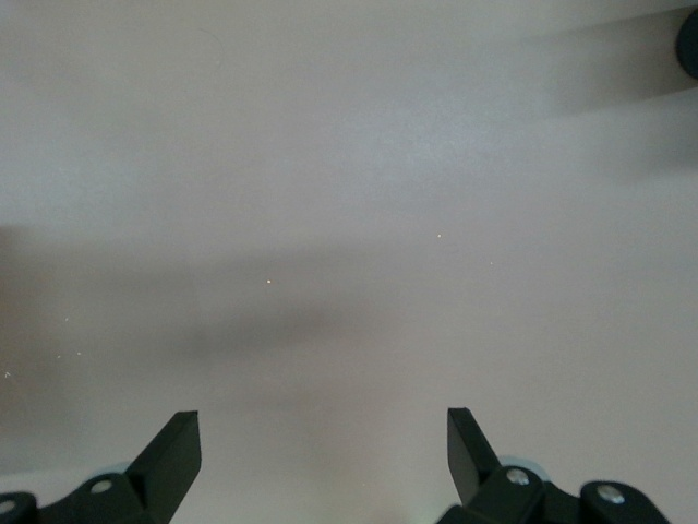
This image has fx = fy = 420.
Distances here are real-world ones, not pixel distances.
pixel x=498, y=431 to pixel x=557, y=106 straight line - 18.2 in
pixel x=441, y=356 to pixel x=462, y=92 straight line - 14.2 in
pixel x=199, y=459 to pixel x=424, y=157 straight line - 18.9 in
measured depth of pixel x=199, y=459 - 6.4 in
